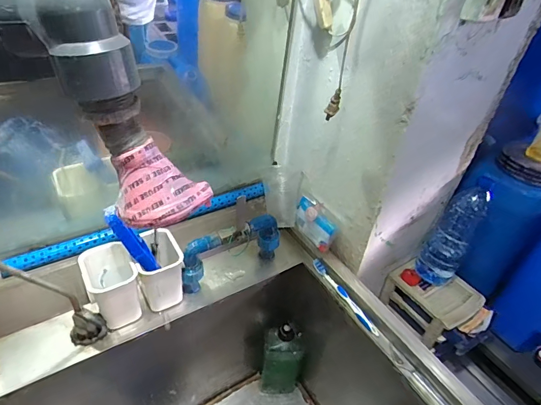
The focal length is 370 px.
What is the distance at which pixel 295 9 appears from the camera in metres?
0.665

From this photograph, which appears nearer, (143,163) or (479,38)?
(143,163)

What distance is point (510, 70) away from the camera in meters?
0.637

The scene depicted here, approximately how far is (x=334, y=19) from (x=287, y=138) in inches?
10.40

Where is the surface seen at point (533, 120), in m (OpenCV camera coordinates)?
(0.562, -0.175, 0.800)

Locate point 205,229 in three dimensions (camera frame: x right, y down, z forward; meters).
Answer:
(-0.123, 0.052, 0.711)

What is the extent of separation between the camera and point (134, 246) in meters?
0.578

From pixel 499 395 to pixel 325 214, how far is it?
0.585 metres

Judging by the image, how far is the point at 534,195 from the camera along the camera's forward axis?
780 millimetres

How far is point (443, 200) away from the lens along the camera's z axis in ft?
2.652

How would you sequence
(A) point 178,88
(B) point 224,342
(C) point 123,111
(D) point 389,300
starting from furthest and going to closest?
(A) point 178,88 > (B) point 224,342 > (D) point 389,300 > (C) point 123,111

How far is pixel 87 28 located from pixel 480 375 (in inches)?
40.34

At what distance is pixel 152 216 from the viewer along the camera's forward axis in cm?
26.0

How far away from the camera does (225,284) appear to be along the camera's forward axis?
716 millimetres

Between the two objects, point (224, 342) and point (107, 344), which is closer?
point (107, 344)

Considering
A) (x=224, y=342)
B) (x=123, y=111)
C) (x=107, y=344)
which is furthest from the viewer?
(x=224, y=342)

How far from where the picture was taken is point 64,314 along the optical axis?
2.070ft

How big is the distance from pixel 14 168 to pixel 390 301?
3.412 feet

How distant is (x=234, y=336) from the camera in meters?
0.988

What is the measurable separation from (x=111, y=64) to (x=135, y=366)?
999 mm

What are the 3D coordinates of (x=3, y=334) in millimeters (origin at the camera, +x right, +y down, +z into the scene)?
(-427, 211, 598)

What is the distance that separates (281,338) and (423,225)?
403 mm

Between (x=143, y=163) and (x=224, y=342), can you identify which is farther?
(x=224, y=342)
